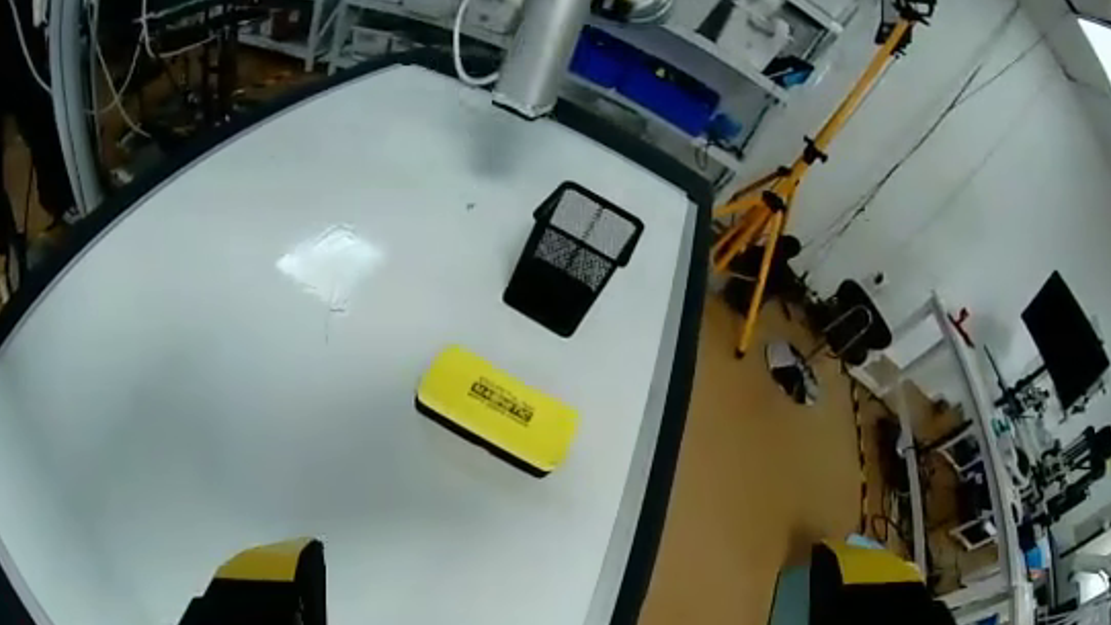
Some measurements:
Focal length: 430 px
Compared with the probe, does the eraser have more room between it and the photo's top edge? Yes
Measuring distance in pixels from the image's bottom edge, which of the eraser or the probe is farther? The probe
